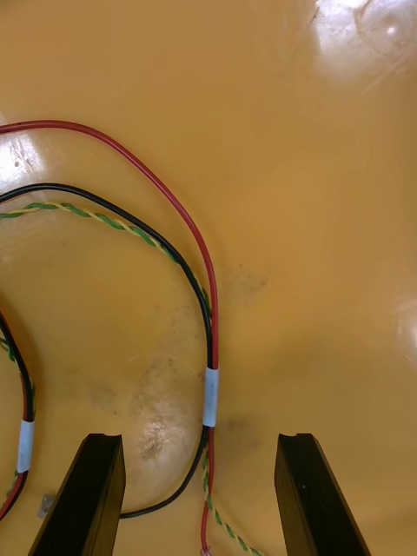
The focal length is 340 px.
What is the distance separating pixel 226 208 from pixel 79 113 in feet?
0.16

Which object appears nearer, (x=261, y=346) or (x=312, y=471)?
(x=312, y=471)

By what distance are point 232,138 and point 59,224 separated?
0.186 feet

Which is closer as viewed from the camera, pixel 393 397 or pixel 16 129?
pixel 16 129

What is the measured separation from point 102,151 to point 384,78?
8.0cm

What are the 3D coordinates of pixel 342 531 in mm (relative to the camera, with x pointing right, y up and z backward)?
(30, -54, -73)

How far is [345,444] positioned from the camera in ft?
0.42

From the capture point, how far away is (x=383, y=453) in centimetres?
13.0

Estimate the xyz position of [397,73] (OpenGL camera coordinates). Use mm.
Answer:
(53, 55, -91)

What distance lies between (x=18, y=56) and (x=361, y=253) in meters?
0.11

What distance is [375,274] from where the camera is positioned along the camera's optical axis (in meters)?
0.11

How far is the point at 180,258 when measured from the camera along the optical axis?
10.3cm

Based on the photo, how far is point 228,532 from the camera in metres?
0.14

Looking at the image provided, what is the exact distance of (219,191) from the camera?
0.329 feet

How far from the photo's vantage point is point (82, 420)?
12.5cm

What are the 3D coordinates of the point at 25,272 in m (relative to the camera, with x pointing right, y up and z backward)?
(-0.055, 0.002, -0.107)

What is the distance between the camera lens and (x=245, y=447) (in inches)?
5.07

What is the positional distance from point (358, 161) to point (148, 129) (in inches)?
2.38

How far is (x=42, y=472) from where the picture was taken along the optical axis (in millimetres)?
132

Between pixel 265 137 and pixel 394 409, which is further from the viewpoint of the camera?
pixel 394 409
